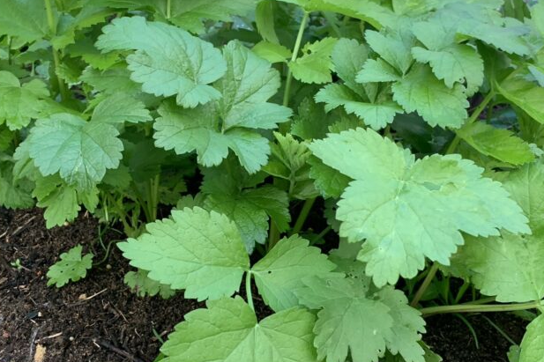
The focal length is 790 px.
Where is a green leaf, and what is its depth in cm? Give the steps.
Position in the image: (412, 203)
Edges: (313, 152), (527, 232)
Size in pixels = sqrt((527 - 313)^2 + (232 - 152)^2) = 228 px
Actual size ≈ 13.3 cm
Distance from the camera = focal length * actual size / size in pixels = 790 * 13.3 / 228 = 46.1 cm
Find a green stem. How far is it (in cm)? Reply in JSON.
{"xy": [534, 304], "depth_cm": 51.2}
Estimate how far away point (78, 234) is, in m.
0.69
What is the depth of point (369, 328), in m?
0.47
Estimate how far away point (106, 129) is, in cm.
51.6
